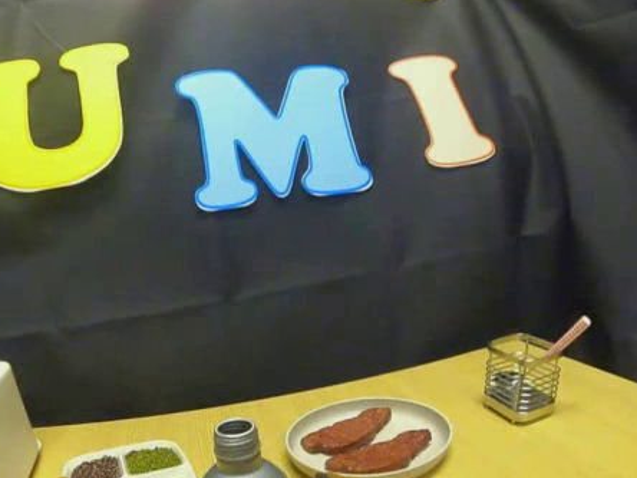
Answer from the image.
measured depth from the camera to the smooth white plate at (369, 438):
49cm.
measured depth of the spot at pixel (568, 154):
95cm.
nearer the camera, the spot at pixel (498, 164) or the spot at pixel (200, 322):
The spot at pixel (200, 322).
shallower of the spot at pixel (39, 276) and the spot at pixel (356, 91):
The spot at pixel (39, 276).
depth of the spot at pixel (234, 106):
72cm.
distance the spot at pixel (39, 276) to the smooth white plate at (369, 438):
52cm.
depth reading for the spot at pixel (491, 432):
48cm.
